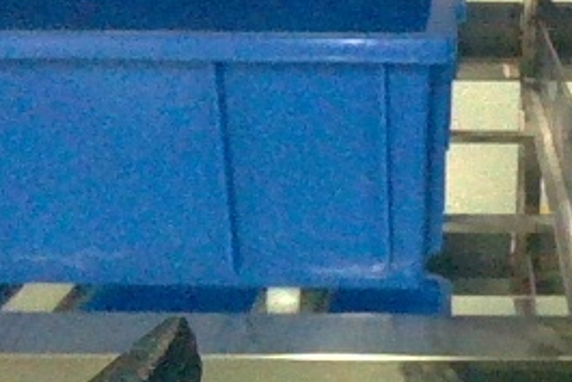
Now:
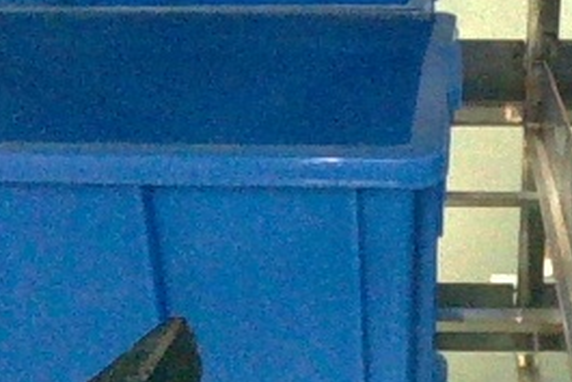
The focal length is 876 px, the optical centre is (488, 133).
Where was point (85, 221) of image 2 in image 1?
[169, 93]
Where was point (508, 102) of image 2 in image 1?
[507, 59]
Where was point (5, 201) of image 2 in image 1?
[106, 77]
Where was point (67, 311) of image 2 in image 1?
[151, 171]
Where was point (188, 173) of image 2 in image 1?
[253, 51]
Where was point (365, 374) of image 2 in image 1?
[389, 224]
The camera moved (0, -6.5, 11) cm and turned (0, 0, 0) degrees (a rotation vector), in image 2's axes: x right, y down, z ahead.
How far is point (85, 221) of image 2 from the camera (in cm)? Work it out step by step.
In image 1: (169, 93)
Lens distortion: small
Corrected for the turn = (169, 93) rotated by (0, 0, 0) degrees = (169, 93)
Parallax in y = 93 − 221 = -128 px
Pixels from centre = 93 − 133 = -40 px
Depth = (focal length × move down − pixels from centre × move ahead) / parallax = (876 × (-6.5) − (-40) × 11) / (-128) = (-5694 − (-440)) / (-128) = -5254 / (-128) = 41.0 cm
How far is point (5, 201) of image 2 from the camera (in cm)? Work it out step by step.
In image 1: (106, 77)
Lens distortion: small
Corrected for the turn = (106, 77) rotated by (0, 0, 0) degrees = (106, 77)
Parallax in y = 77 − 201 = -124 px
Pixels from centre = 77 − 133 = -56 px
Depth = (focal length × move down − pixels from centre × move ahead) / parallax = (876 × (-6.5) − (-56) × 11) / (-124) = (-5694 − (-616)) / (-124) = -5078 / (-124) = 41.0 cm
